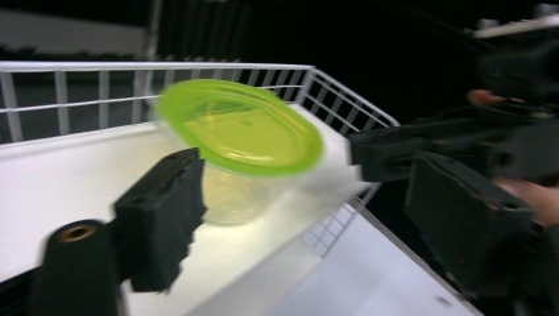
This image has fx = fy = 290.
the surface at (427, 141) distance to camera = 18.2 cm
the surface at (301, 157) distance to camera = 19.1 cm
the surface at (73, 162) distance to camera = 18.6 cm
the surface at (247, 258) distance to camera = 17.5 cm
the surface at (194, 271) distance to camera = 15.7 cm
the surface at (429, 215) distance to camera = 8.8 cm
